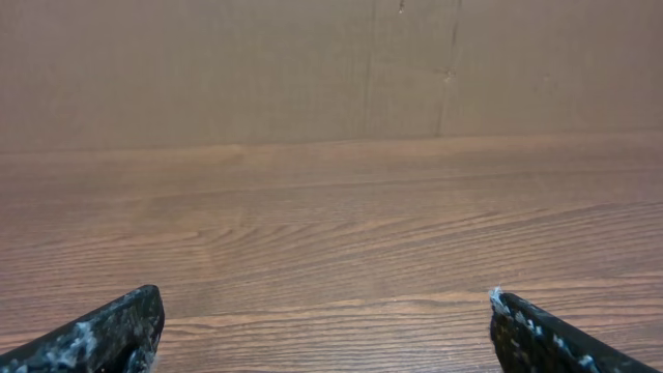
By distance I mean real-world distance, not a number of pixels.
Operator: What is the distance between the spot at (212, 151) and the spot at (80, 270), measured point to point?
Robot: About 290 mm.
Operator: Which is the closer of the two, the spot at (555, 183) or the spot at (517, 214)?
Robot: The spot at (517, 214).
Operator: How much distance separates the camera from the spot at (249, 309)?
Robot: About 298 mm.
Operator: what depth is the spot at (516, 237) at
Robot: About 387 mm.
